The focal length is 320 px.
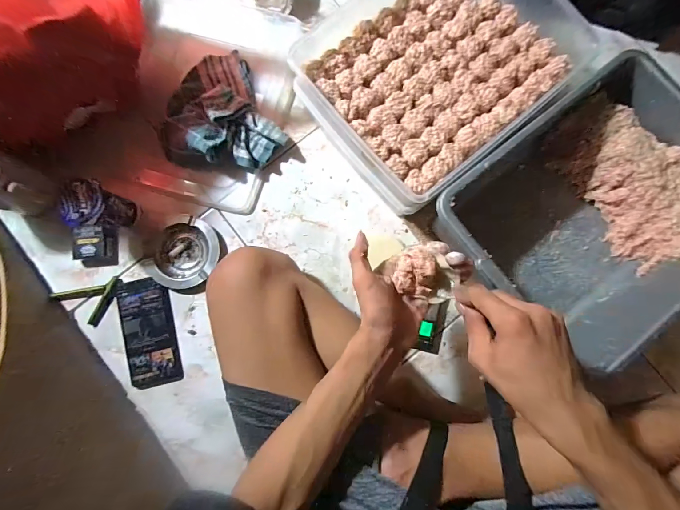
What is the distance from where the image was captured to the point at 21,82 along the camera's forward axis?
43.4cm

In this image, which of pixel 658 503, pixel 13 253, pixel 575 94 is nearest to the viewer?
pixel 658 503

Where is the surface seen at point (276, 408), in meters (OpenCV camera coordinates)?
(-0.077, 0.188, 0.386)

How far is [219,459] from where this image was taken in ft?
1.629

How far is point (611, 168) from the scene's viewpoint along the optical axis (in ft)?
1.620

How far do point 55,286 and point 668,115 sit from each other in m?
0.996

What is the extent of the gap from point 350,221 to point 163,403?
0.415 metres

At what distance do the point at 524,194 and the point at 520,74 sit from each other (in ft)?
0.601

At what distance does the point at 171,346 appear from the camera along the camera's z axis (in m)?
0.504

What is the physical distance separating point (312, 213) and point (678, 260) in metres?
0.555

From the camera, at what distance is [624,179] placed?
0.492m

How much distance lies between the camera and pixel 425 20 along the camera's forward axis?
0.474 m

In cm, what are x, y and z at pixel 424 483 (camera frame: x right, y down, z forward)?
(9.9, 26.8, 37.1)

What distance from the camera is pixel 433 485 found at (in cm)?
37.5

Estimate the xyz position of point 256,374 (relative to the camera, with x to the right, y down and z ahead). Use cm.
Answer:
(-10.3, 14.7, 38.9)

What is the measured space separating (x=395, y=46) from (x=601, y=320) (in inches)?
19.96

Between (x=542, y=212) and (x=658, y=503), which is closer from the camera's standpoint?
(x=658, y=503)

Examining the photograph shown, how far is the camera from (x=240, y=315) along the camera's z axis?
0.398m

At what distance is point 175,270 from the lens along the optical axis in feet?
1.688

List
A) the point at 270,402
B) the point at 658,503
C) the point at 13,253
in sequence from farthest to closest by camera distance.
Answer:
1. the point at 13,253
2. the point at 270,402
3. the point at 658,503

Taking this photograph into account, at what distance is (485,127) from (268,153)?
33.6cm

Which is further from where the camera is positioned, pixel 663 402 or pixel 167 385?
pixel 167 385

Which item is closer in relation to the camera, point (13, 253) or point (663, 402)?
point (663, 402)
